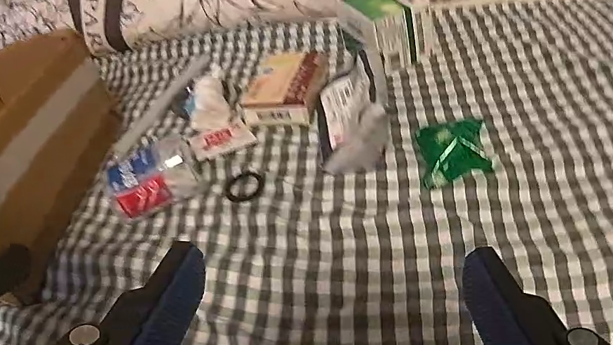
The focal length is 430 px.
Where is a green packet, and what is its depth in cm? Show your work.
Position in the image: (449, 150)
Endpoints: (423, 159), (480, 147)
Span in the image = √((480 - 423)² + (159 - 147)²) = 58 px
True span ≈ 5.1 cm
Depth = focal length · true span / span in the image = 430 · 5.1 / 58 = 37.8 cm
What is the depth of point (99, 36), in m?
0.62
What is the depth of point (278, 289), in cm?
30.7
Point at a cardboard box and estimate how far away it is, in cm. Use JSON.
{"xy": [10, 150], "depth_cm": 30.6}
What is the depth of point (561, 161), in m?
0.34
